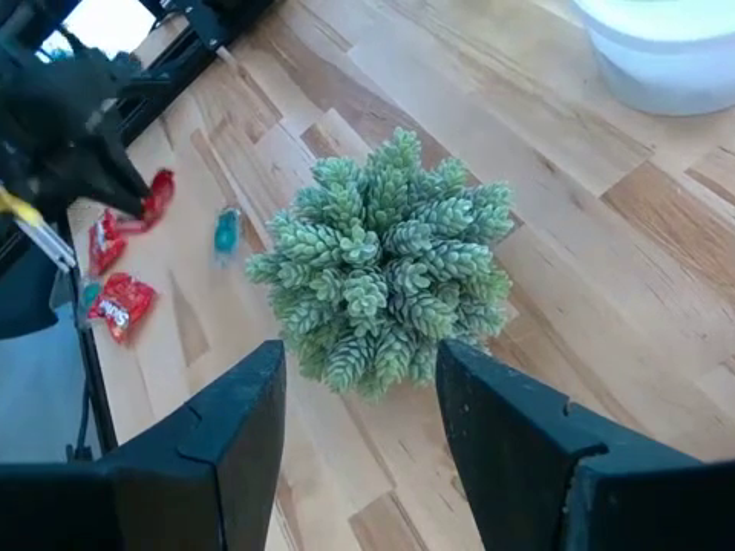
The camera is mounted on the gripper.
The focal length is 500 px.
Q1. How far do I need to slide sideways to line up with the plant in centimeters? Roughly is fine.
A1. right 2

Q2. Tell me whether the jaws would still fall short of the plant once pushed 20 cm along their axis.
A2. No

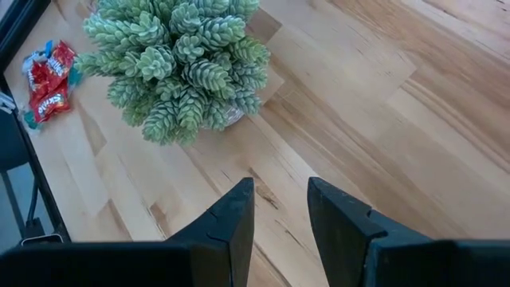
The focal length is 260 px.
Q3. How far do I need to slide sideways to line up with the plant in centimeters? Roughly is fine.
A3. left 6

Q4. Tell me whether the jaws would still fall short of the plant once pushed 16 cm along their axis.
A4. No

